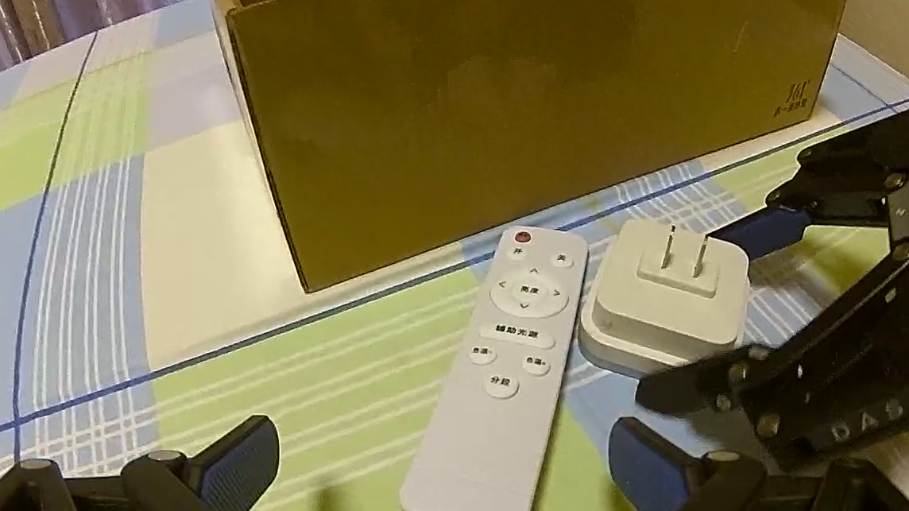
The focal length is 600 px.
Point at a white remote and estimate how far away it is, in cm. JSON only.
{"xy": [469, 480], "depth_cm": 17.2}
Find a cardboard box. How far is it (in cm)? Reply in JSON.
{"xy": [457, 50], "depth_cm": 19.6}
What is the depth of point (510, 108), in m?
0.225
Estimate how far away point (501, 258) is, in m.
0.252
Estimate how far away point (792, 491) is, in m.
0.083
